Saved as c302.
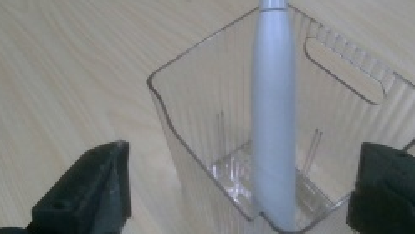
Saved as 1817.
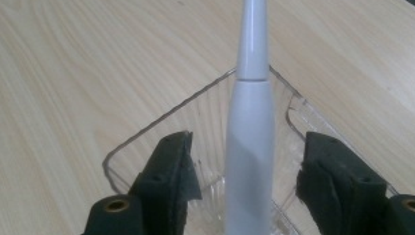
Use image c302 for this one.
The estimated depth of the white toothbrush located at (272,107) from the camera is 18.9 centimeters.
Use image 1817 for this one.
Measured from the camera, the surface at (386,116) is 26.0 centimeters away.
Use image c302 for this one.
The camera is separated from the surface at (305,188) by 25.8 centimeters.
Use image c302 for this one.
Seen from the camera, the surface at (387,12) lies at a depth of 39.4 centimeters.
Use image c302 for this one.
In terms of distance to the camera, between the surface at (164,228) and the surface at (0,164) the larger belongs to the surface at (0,164).
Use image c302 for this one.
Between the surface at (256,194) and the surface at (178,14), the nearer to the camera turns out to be the surface at (256,194).
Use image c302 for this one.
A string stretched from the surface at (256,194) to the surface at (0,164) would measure 20.8 centimeters.
